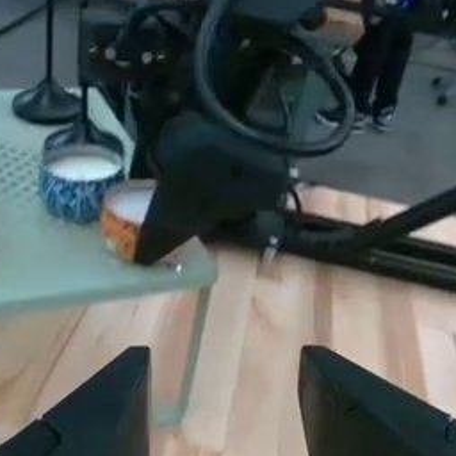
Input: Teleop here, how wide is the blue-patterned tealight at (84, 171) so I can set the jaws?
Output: 2.1 in
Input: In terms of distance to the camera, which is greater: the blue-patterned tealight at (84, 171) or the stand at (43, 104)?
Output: the stand
